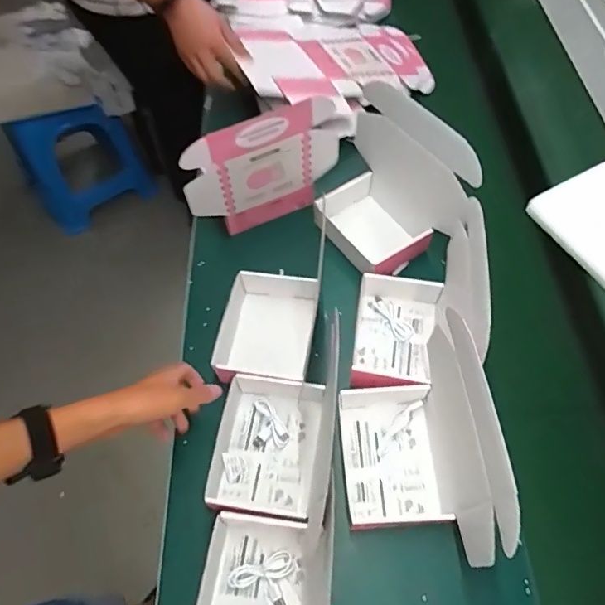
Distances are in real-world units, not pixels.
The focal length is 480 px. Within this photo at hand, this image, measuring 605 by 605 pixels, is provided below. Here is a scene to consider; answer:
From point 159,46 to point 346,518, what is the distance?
1159 millimetres

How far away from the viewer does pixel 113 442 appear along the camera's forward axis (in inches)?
44.10

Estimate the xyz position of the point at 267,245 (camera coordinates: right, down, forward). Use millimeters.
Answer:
(-59, -98, 823)

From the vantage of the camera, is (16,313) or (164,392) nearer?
(164,392)

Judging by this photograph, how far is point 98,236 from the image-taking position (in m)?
1.722

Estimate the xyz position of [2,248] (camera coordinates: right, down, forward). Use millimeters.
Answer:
(-1010, -187, 1681)

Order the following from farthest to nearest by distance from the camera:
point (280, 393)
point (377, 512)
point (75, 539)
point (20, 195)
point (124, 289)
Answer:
1. point (124, 289)
2. point (20, 195)
3. point (75, 539)
4. point (280, 393)
5. point (377, 512)

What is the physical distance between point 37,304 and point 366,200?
147.6 centimetres

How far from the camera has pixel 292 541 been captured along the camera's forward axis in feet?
1.965

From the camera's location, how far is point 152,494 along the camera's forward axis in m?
1.122

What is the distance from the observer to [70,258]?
1.755 meters

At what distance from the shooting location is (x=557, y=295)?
0.728 meters

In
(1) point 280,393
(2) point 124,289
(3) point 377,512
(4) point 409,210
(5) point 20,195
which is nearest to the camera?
(3) point 377,512

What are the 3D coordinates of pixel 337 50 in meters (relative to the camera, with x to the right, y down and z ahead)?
(0.074, -0.523, 0.971)

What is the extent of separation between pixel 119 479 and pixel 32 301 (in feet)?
3.245

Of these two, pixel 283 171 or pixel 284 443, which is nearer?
pixel 284 443

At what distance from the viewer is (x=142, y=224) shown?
171.3cm

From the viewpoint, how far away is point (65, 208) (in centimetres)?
163.1

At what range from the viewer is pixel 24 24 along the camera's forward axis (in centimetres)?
132.3

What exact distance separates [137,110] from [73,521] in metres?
1.060

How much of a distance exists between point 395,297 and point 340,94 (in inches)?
16.07

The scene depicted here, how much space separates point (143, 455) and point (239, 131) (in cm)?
81.2
